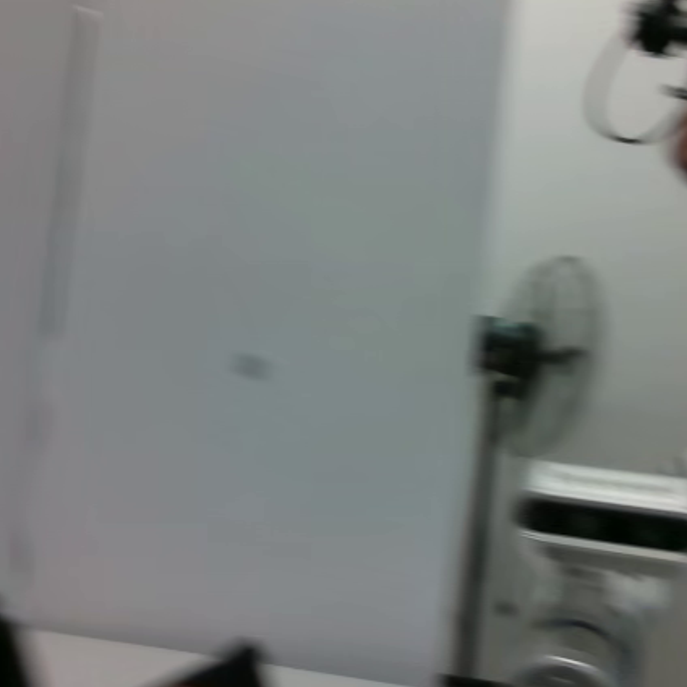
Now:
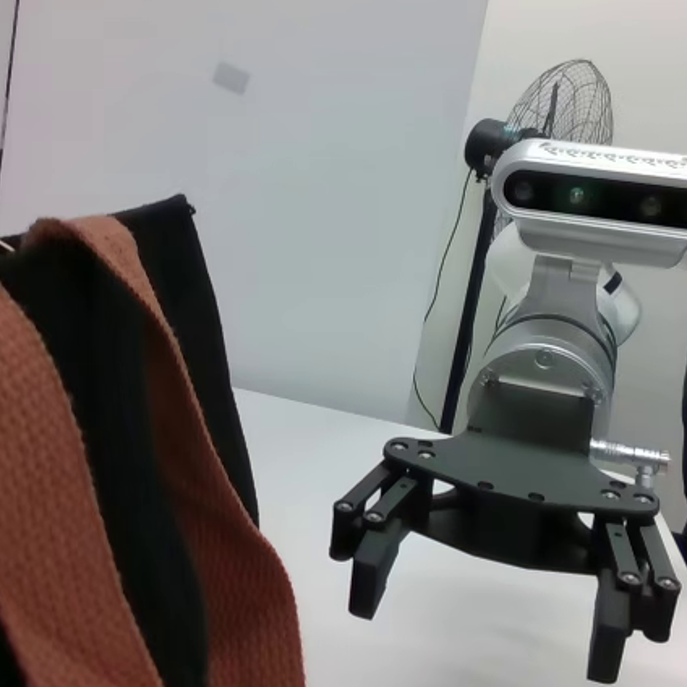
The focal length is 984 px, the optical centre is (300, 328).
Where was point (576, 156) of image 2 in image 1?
[584, 484]
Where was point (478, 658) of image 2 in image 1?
out of view
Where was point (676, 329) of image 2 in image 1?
hidden
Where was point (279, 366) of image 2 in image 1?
[314, 637]
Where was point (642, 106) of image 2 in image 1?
[621, 295]
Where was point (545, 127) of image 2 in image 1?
[531, 321]
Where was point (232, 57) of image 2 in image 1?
[246, 347]
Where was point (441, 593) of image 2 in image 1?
out of view
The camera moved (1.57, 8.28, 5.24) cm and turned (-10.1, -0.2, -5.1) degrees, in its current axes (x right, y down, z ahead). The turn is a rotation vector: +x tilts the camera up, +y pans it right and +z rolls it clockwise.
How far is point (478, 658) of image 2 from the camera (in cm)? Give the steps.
Match in image 1: out of view, so can't triangulate
Estimated depth ≈ 45.4 cm
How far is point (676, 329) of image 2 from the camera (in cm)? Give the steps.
Match in image 1: hidden, so can't triangulate
Estimated depth ≈ 250.4 cm
